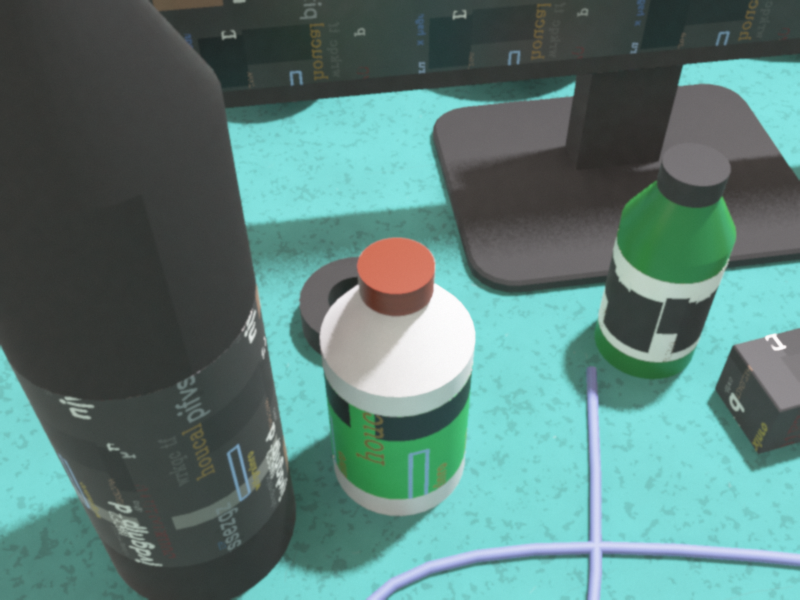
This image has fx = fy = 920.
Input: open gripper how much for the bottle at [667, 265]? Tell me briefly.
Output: The bottle at [667, 265]: about 5.2 cm.
